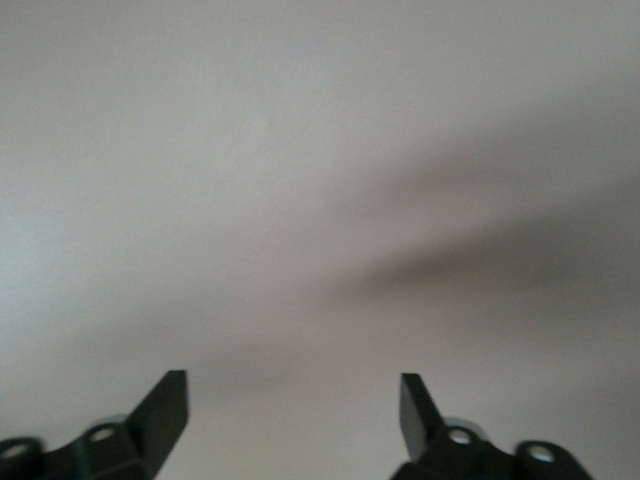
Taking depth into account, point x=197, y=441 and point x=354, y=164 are 301 mm apart.
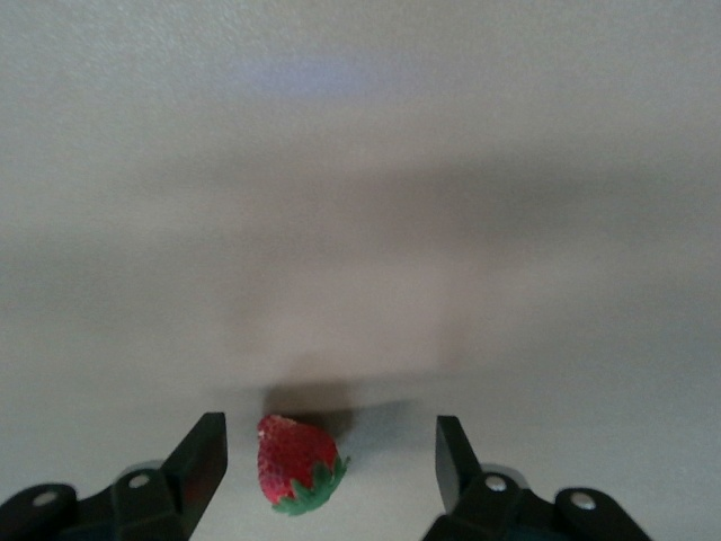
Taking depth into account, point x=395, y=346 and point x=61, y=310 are 125 mm apart.
